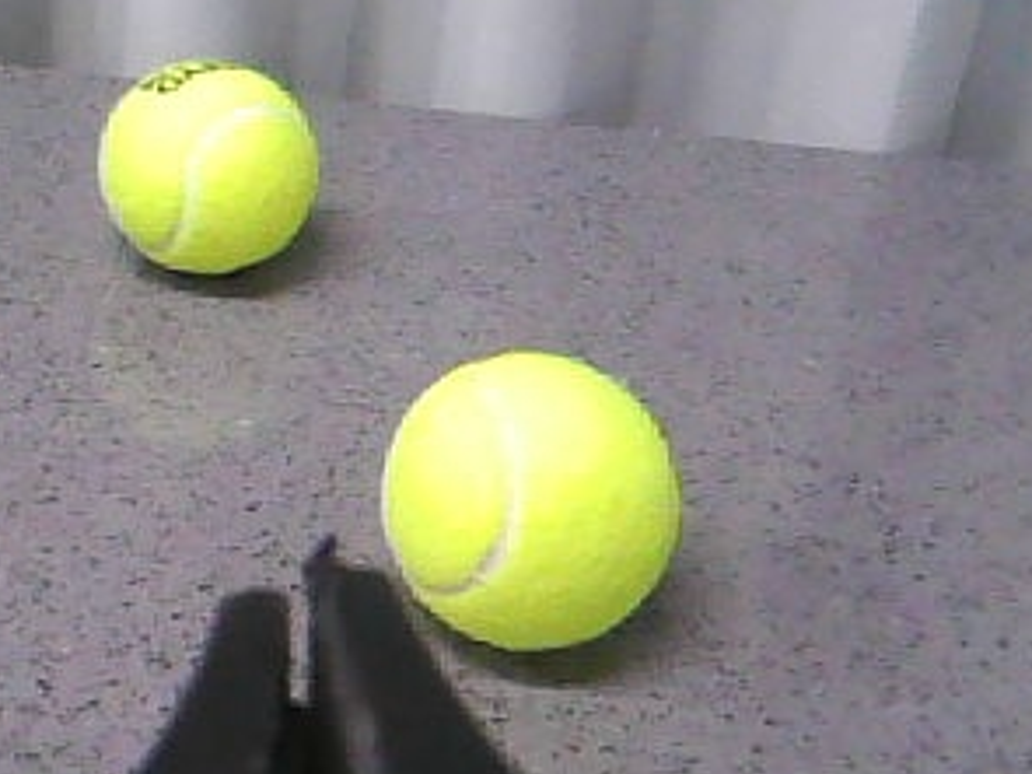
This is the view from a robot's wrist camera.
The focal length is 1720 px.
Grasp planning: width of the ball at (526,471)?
0.065 m
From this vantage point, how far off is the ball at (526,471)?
0.370 m
